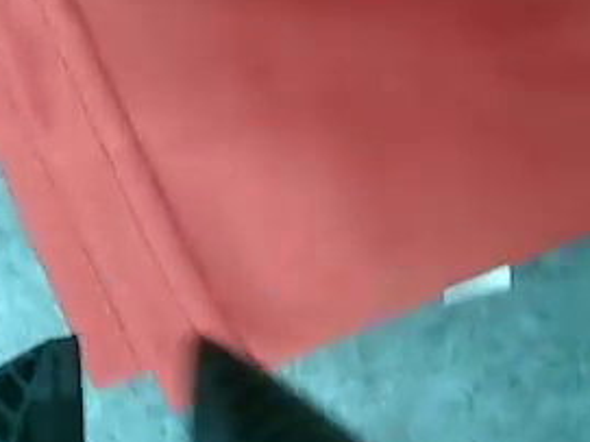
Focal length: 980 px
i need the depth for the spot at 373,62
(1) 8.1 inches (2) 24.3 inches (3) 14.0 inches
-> 1
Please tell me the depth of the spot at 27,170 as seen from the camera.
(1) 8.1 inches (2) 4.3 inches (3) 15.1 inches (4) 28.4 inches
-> 1
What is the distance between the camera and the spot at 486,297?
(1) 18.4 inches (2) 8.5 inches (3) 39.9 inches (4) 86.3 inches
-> 2
